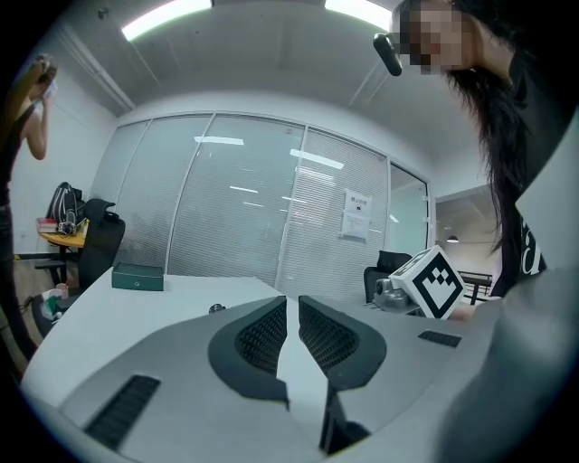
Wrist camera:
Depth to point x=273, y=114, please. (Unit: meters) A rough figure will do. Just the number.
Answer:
1.27
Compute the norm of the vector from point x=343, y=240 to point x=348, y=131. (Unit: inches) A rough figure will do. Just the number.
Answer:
52
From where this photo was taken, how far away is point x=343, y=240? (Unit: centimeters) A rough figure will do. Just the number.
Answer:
126
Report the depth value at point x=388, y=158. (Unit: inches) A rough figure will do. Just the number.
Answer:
55
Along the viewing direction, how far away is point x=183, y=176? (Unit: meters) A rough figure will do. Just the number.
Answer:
1.11
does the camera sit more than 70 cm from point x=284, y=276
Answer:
Yes.
